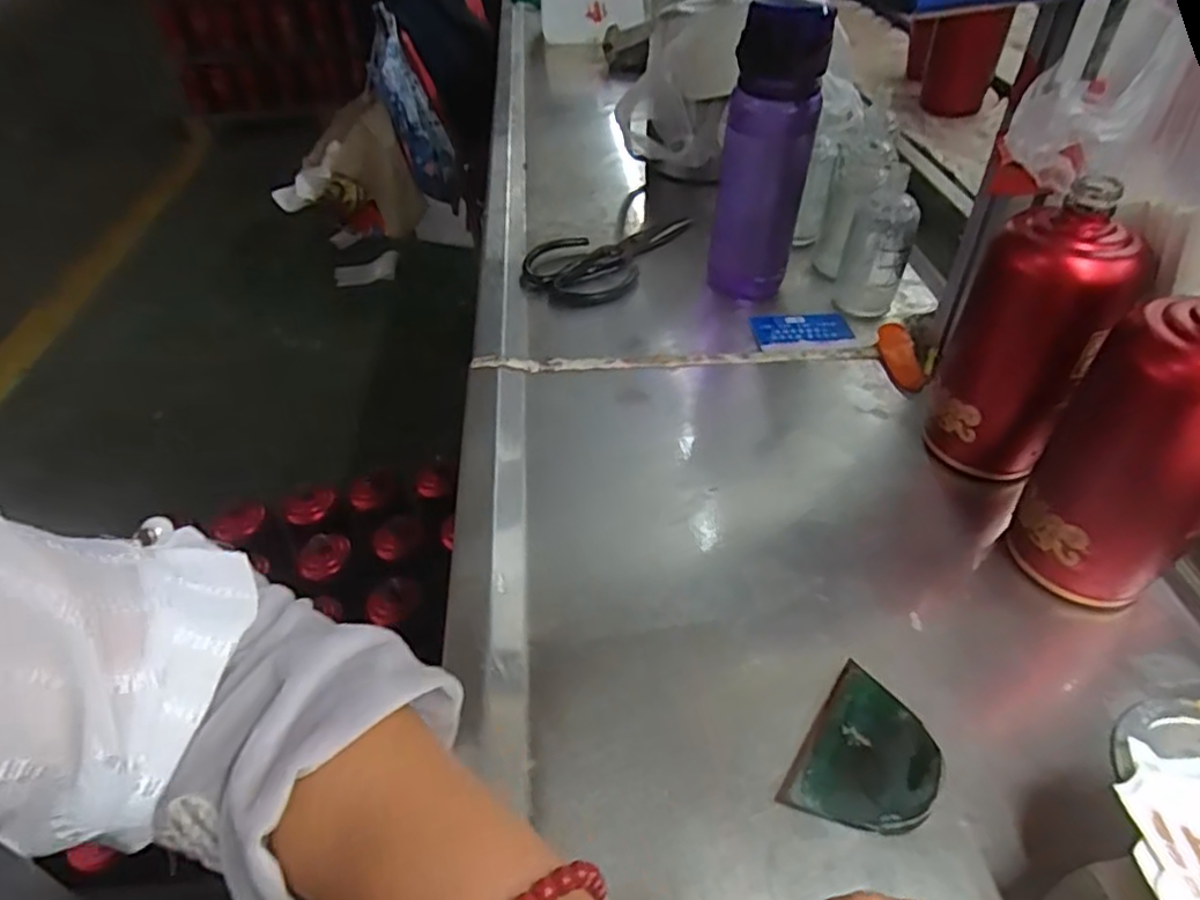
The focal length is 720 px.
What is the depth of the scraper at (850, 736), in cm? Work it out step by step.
Edge pixels: (851, 658), (780, 803)
True size ≈ 7.7 cm
Apparent size = √((851 - 780)² + (803 - 658)²) = 161 px
Depth = focal length · true size / apparent size = 720 · 7.7 / 161 = 34.4 cm
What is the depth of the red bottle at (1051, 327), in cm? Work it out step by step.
Edge pixels: (1122, 183), (943, 463)
True size ≈ 20.7 cm
Apparent size = √((1122 - 943)² + (463 - 183)²) = 332 px
Depth = focal length · true size / apparent size = 720 · 20.7 / 332 = 44.9 cm
